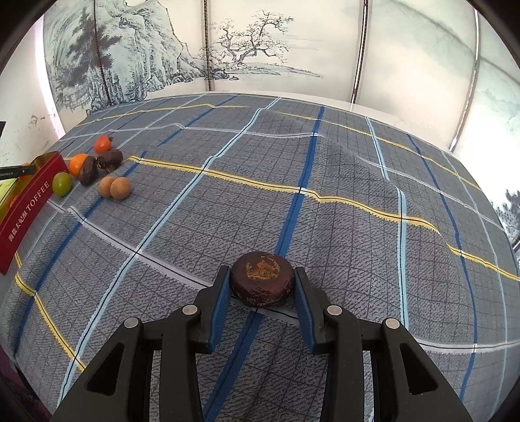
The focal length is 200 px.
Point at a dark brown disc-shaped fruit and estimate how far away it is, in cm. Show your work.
Pixel: (262, 277)
Edge pixels: (230, 279), (293, 279)
Span in the image = 293 − 230 = 63 px
Real span ≈ 3.5 cm
Distance = focal length × real span / span in the image = 200 × 3.5 / 63 = 11.1 cm
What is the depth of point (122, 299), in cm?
11.0
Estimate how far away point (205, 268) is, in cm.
13.1
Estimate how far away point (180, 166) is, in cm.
21.2
